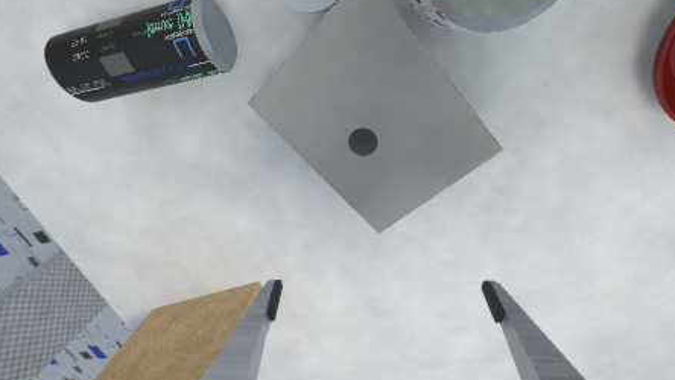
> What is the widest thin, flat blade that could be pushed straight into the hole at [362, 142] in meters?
0.021 metres
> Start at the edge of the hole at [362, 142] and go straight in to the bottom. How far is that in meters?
0.028 metres
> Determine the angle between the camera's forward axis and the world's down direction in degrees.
28 deg
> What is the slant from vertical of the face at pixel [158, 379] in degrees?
0 deg
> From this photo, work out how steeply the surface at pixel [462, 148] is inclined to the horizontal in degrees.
0 deg
